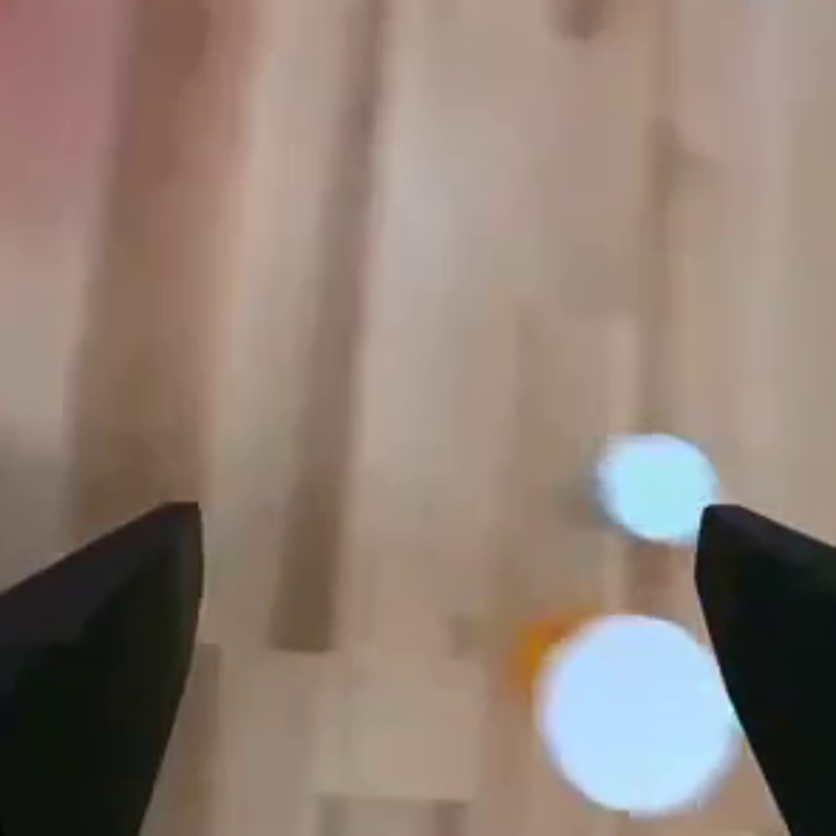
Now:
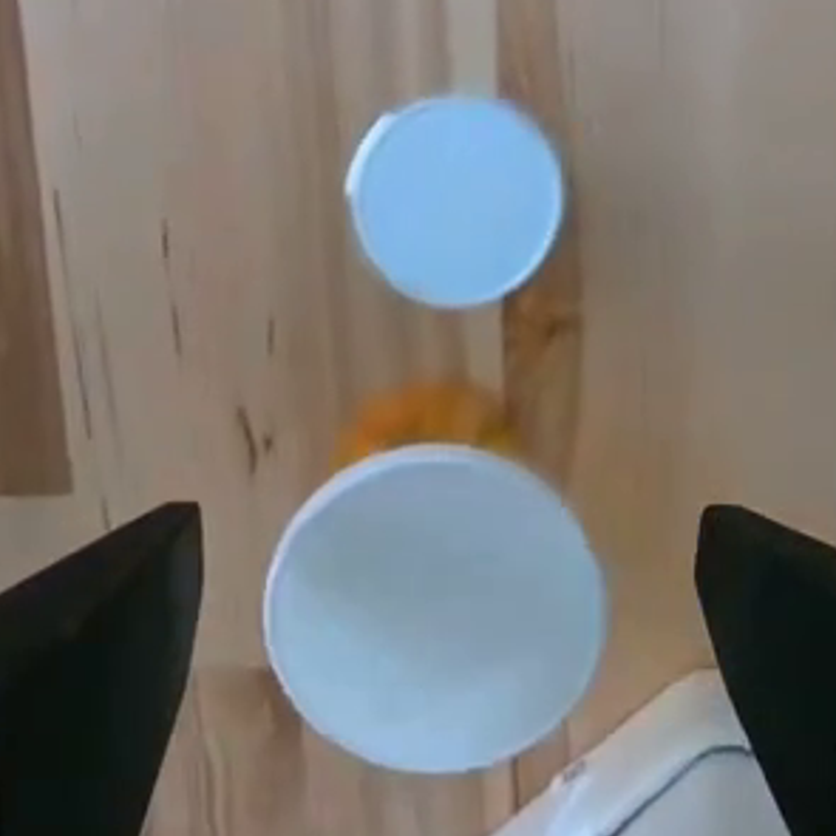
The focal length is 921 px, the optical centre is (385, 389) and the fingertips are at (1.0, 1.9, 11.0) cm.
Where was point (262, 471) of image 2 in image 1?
[464, 660]
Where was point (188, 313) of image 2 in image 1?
[434, 553]
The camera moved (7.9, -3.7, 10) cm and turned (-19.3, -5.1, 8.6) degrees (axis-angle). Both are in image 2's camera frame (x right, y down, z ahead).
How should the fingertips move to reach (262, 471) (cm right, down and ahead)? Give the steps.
In image 1: (464, 660)
Lens distortion: small
With the camera's turn undone = (464, 660) rotated by (19.3, 5.1, -8.6) degrees = (559, 324)
Parallax in x = 559 - 262 = 297 px
Pixels from centre = 559 - 385 = 174 px
Depth = (focal length * move right - pixels from centre * move ahead) / parallax = (921 * 7.9 - 174 * 10) / 297 = (7275.9 - 1740) / 297 = 5535.9 / 297 = 18.6 cm
Right of the camera = (x - centre x) * depth / focal length = (262 - 385) * 18.6 / 921 = -2.5 cm
Down from the camera = (y - centre y) * depth / focal length = (471 - 389) * 18.6 / 921 = 1.7 cm
From the fingertips = (right, down, depth) - fingertips = (-2.5, 1.7, 18.6) - (1.0, 1.9, 11.0) = (-3.5, -0.2, 7.6) cm
If I closed now, would that point be between the fingertips? no
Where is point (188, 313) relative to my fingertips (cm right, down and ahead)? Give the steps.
In image 1: (434, 553)
Lens distortion: small
With the camera's turn undone = (434, 553) rotated by (19.3, 5.1, -8.6) degrees = (518, 225)
Parallax in x = 518 - 188 = 330 px
Pixels from centre = 518 - 385 = 133 px
Depth = (focal length * move right - pixels from centre * move ahead) / parallax = (921 * 7.9 - 133 * 10) / 330 = (7275.9 - 1330) / 330 = 5945.9 / 330 = 18.0 cm
Right of the camera = (x - centre x) * depth / focal length = (188 - 385) * 18.0 / 921 = -3.9 cm
Down from the camera = (y - centre y) * depth / focal length = (313 - 389) * 18.0 / 921 = -1.5 cm
From the fingertips = (right, down, depth) - fingertips = (-3.9, -1.5, 18.0) - (1.0, 1.9, 11.0) = (-4.9, -3.4, 7.0) cm
If I closed now, would that point be between the fingertips? no
